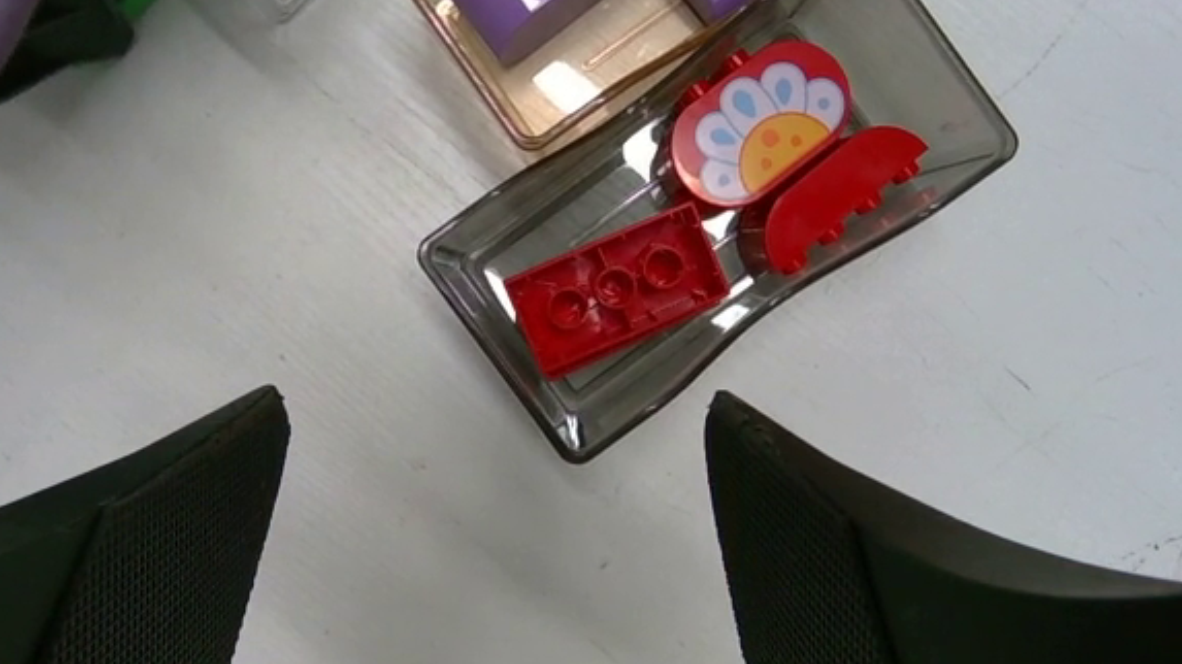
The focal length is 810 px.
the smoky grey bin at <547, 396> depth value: 24.4 cm
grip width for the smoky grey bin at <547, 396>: 7.9 cm
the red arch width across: 2.2 cm
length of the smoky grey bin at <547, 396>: 16.0 cm
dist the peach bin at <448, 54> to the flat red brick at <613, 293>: 11.3 cm
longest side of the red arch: 5.9 cm
